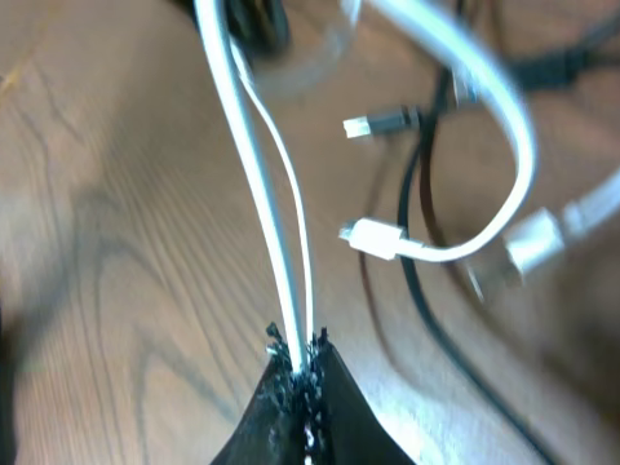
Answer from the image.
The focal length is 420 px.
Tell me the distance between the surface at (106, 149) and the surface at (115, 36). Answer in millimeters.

That's roughly 173 millimeters.

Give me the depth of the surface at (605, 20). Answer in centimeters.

It's roughly 16.4 centimeters from the lens.

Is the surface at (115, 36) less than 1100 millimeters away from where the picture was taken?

Yes.

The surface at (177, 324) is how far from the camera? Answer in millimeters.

250 millimeters.

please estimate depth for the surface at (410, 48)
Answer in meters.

Estimated at 0.214 meters.

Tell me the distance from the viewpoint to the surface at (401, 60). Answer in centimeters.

The surface at (401, 60) sits about 21.6 centimeters away.

